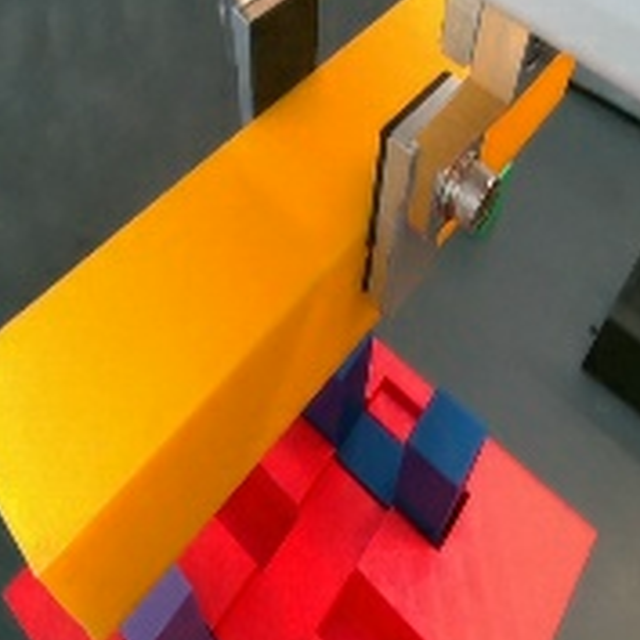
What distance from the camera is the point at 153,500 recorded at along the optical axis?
4.60 inches

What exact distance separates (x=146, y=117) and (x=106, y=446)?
0.361 metres

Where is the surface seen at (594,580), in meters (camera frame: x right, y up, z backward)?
(0.172, -0.123, -0.358)

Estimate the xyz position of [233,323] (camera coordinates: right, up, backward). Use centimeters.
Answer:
(-1.9, -0.1, -12.5)

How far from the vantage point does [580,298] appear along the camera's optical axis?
460 millimetres

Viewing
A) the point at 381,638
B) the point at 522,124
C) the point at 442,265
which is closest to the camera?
the point at 522,124

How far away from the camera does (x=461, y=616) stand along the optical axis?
0.963 feet

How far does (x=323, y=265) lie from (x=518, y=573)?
22.9cm

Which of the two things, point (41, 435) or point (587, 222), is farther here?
point (587, 222)

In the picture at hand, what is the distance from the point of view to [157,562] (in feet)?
0.426

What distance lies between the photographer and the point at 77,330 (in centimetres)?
12.1

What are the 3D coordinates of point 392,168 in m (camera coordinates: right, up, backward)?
(0.015, 0.024, -0.121)

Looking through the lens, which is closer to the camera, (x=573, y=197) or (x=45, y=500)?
(x=45, y=500)

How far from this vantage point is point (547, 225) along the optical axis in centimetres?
49.6

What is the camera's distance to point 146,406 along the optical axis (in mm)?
114

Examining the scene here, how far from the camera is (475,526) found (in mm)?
316

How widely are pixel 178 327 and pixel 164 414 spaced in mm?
16

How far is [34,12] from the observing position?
0.382 metres

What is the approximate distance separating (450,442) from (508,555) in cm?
7.2

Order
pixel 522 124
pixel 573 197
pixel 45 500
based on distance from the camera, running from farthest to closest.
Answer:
pixel 573 197, pixel 522 124, pixel 45 500

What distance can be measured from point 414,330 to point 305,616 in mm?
198

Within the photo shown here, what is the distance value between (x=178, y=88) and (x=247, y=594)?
0.974 feet

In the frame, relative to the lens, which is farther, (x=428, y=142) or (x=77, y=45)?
(x=77, y=45)
